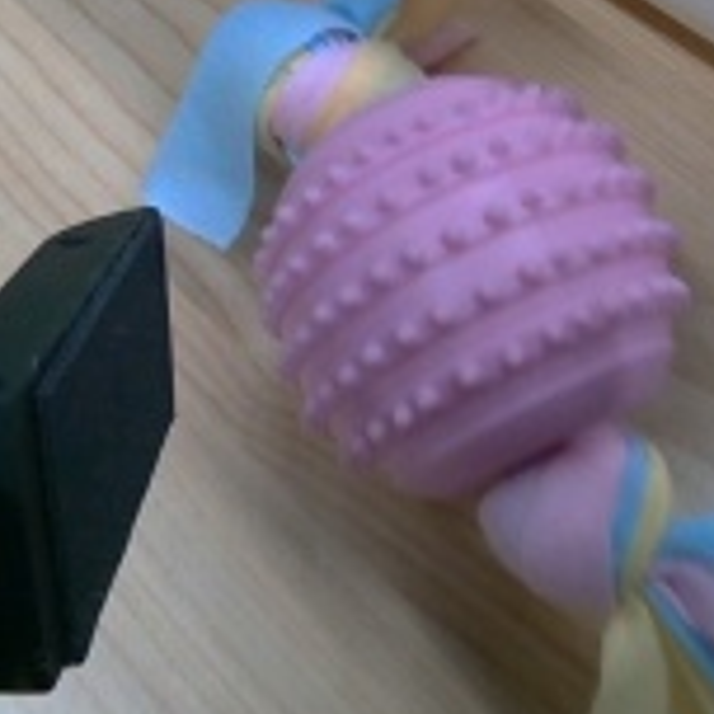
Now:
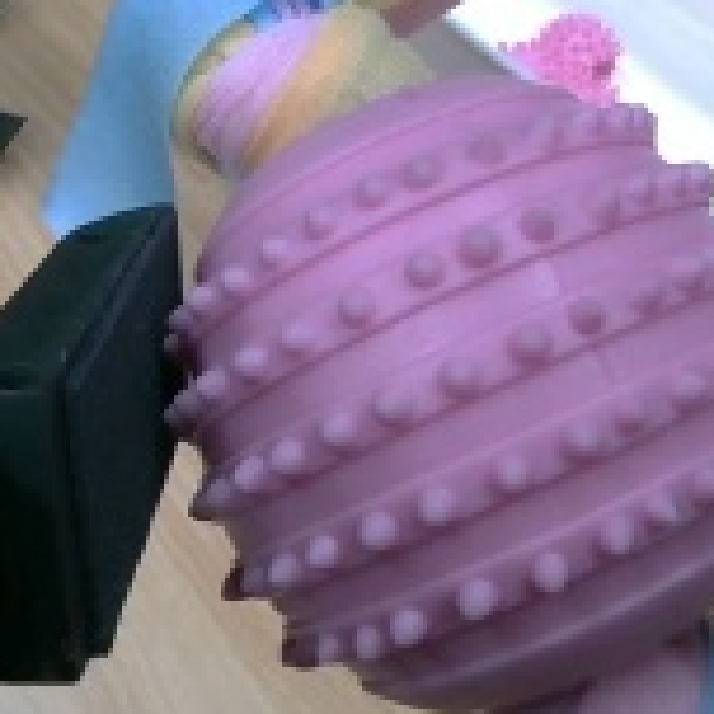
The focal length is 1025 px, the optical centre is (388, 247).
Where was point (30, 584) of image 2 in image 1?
on the gripper
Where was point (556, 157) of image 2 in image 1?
moved
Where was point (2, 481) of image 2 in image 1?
on the gripper
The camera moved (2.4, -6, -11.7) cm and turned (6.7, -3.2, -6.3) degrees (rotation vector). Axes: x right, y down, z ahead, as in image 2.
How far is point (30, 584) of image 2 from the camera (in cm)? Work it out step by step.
Match in image 1: it moves with the camera, so can't triangulate
Depth ≈ 7.3 cm
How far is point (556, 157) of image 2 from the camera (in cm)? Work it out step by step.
Match in image 1: it moved, so can't triangulate
Depth ≈ 8.2 cm
